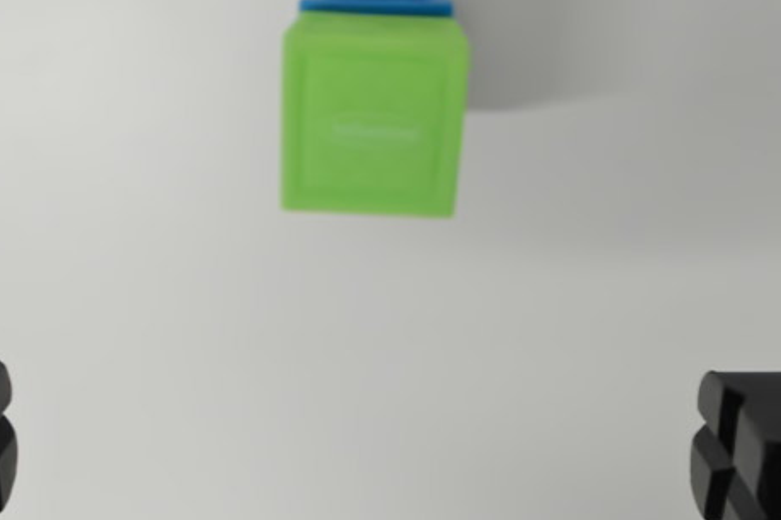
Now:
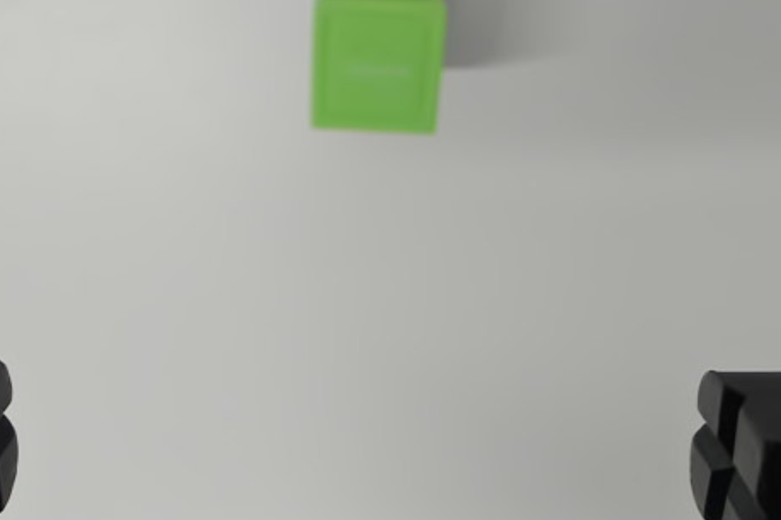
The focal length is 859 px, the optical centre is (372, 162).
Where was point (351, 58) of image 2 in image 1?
[336, 115]
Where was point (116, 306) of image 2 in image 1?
[47, 410]
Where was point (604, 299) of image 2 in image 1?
[662, 398]
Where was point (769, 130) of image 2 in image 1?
out of view
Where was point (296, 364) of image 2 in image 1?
[275, 479]
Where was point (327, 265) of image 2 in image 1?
[312, 358]
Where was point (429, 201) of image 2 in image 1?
[441, 278]
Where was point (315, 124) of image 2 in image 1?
[288, 205]
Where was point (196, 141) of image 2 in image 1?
[143, 206]
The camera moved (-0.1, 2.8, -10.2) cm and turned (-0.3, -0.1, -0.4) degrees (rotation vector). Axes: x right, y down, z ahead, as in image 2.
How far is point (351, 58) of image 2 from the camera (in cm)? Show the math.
In image 1: (336, 115)
Lens distortion: small
Corrected for the turn = (336, 115) rotated by (0.3, 0.1, 0.4) degrees = (338, 110)
Parallax in y = 110 - 58 = 52 px
Pixels from centre = 110 - 162 = -52 px
Depth = (focal length × move down - pixels from centre × move ahead) / parallax = (859 × 2.8 - (-52) × (-10.2)) / 52 = (2405.2 - 530.4) / 52 = 1874.8 / 52 = 36.1 cm
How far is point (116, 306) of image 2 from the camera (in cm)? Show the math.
In image 1: (47, 410)
Lens distortion: small
Corrected for the turn = (47, 410) rotated by (0.3, 0.1, 0.4) degrees = (47, 403)
Parallax in y = 403 - 306 = 97 px
Pixels from centre = 403 - 162 = 241 px
Depth = (focal length × move down - pixels from centre × move ahead) / parallax = (859 × 2.8 - 241 × (-10.2)) / 97 = (2405.2 - (-2458.2)) / 97 = 4863.4 / 97 = 50.1 cm
